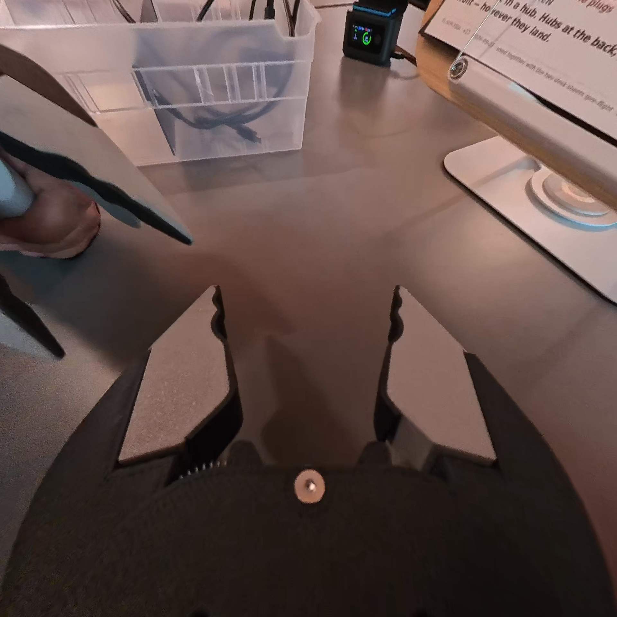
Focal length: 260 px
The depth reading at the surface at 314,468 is 14.4 cm.
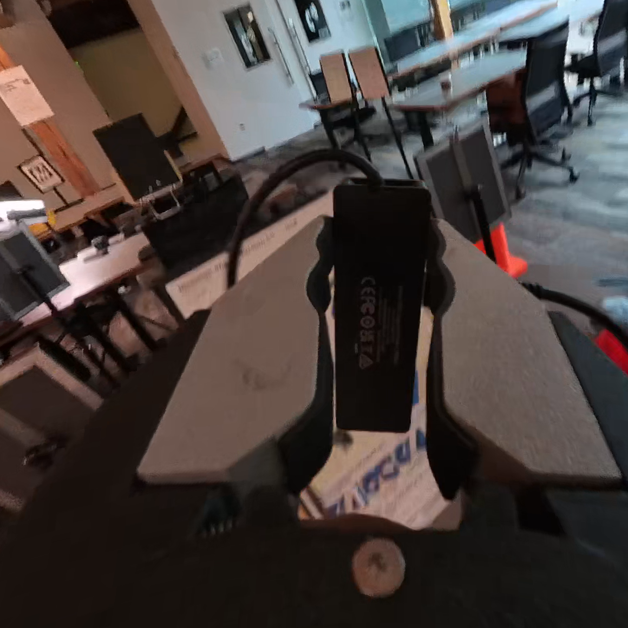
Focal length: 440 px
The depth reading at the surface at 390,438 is 62.3 cm.
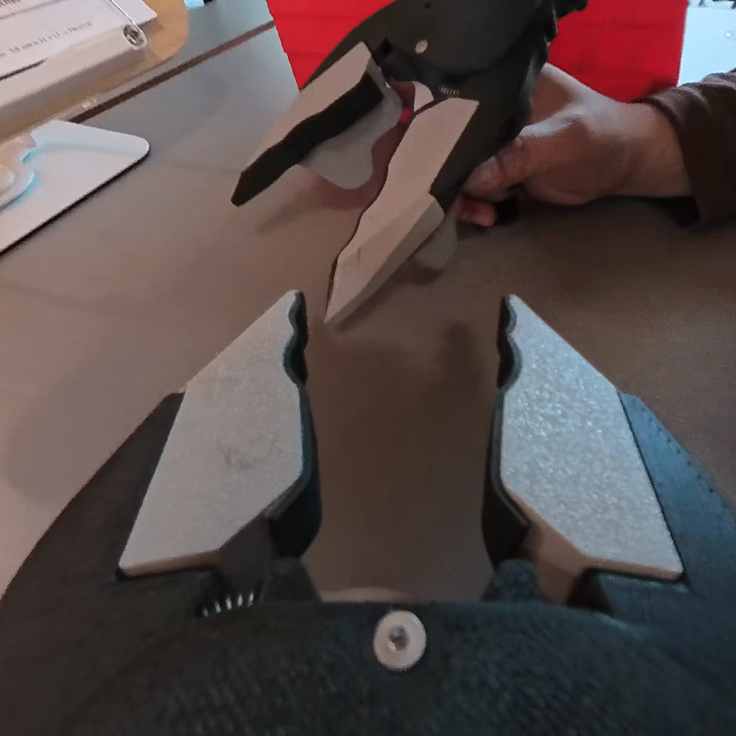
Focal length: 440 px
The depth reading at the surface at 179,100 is 43.1 cm.
